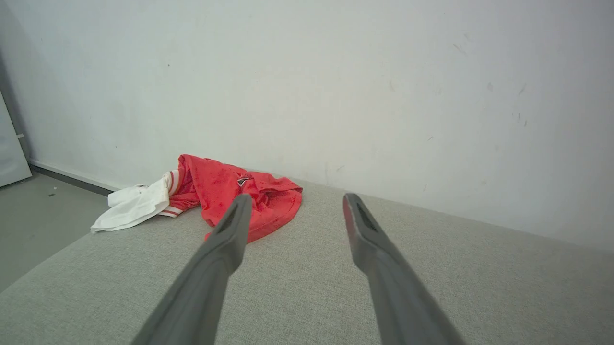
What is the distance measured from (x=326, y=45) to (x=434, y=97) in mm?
278

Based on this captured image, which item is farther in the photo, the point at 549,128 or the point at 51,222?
the point at 51,222

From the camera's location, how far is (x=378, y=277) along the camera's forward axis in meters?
0.070

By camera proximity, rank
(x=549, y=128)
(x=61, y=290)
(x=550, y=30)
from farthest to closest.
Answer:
(x=549, y=128) > (x=550, y=30) > (x=61, y=290)

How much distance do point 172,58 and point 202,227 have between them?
0.592 metres

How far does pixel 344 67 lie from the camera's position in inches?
22.65

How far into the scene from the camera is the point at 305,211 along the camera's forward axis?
410 mm

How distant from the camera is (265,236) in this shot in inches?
13.34

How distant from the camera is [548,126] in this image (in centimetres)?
49.2

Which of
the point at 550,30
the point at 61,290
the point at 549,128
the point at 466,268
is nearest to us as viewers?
the point at 61,290

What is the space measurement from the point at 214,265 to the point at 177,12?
80.1cm

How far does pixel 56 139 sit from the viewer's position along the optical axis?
1.035 m

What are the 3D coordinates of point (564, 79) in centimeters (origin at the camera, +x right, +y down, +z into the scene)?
(52.6, -17.9, 45.5)

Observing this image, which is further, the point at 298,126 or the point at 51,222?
the point at 51,222

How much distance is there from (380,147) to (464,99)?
21.2cm

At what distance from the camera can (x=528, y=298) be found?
10.99 inches

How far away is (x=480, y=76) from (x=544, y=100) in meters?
0.140

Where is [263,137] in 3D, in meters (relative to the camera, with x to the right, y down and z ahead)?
(-0.126, -0.086, 0.711)

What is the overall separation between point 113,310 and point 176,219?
0.149m

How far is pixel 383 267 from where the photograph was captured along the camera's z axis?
6.9cm

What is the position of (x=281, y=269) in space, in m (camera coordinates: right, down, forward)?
(-0.030, 0.125, 0.289)

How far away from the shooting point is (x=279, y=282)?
0.273 metres

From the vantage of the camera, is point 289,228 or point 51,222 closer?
point 289,228
